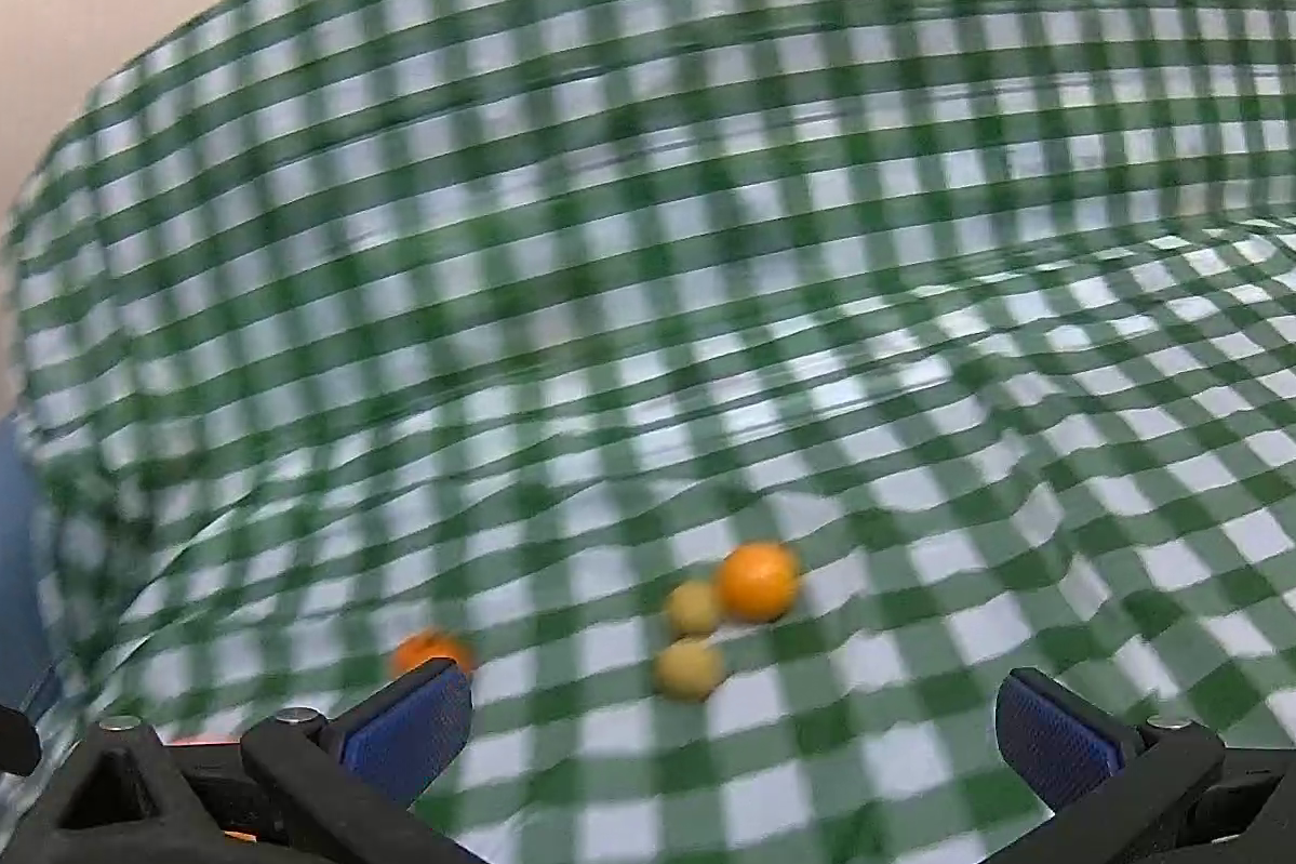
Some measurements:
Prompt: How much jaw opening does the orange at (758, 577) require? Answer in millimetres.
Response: 39 mm

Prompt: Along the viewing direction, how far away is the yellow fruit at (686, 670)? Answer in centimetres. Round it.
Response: 35 cm

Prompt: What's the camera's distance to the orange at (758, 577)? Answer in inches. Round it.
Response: 15 in

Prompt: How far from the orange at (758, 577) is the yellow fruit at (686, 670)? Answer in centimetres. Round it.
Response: 6 cm

